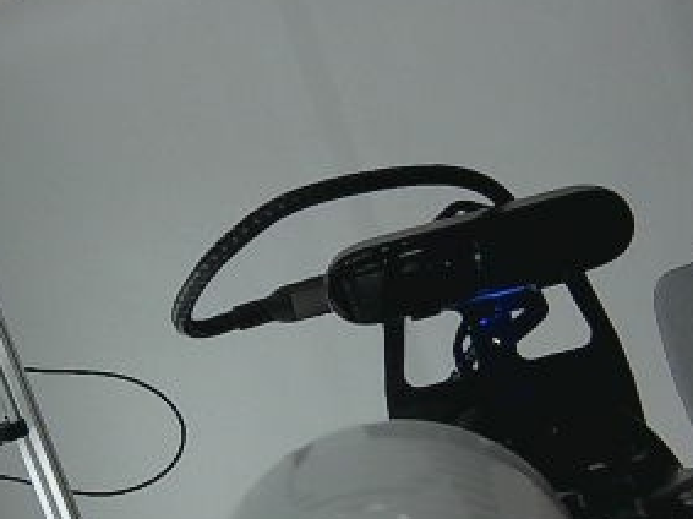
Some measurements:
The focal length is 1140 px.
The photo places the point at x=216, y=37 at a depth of 8.1 ft.
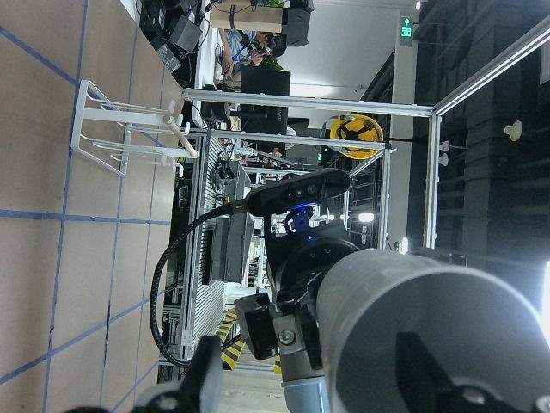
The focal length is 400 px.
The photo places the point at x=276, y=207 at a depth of 1.0 ft.
